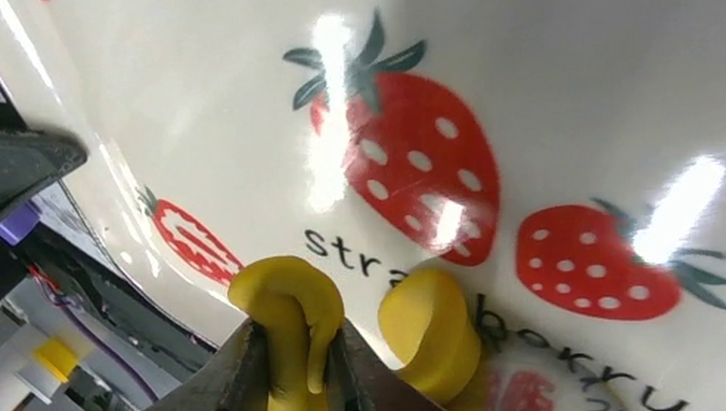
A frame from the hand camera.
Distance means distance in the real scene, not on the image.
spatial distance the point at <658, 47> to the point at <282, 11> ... 2.8 inches
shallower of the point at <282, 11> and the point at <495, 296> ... the point at <282, 11>
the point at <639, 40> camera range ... 3.8 inches
